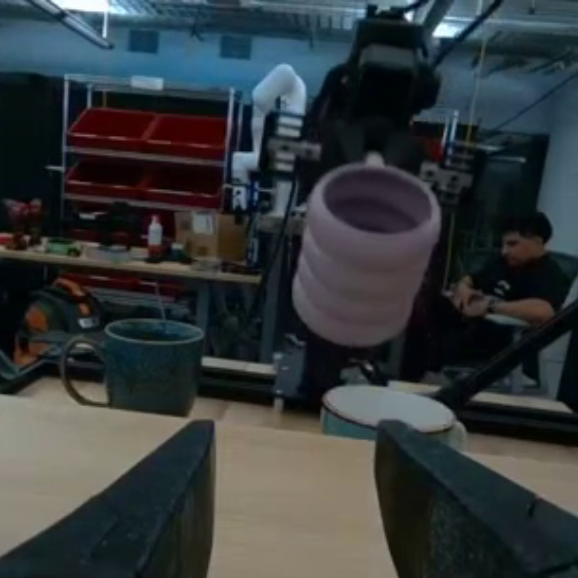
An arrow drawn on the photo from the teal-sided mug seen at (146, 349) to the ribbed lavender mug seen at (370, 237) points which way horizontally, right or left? right
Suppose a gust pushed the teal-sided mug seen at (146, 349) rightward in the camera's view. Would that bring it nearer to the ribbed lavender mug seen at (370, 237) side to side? yes
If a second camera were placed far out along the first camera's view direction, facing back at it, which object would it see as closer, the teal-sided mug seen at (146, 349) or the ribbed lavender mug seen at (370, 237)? the teal-sided mug
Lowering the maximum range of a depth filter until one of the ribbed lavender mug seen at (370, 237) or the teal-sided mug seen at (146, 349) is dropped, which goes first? the teal-sided mug
